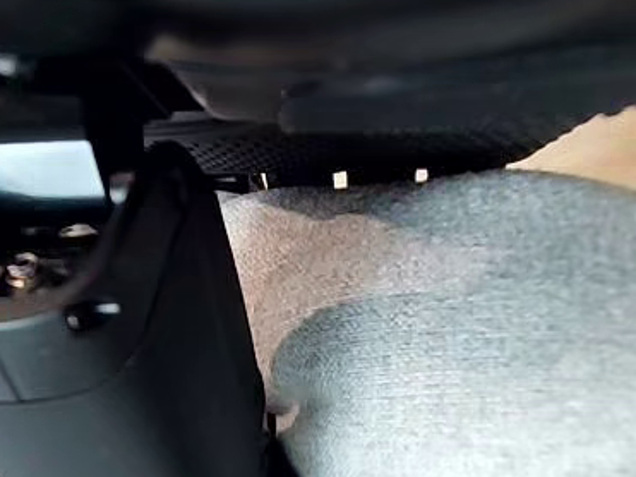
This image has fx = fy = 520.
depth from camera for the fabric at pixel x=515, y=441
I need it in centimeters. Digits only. 7.2
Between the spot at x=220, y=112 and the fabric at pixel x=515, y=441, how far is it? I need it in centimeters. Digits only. 6.0
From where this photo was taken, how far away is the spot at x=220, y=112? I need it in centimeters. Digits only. 6.0
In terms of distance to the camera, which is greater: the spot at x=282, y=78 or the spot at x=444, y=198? spot at x=444, y=198
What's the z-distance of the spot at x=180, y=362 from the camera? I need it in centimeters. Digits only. 6.1
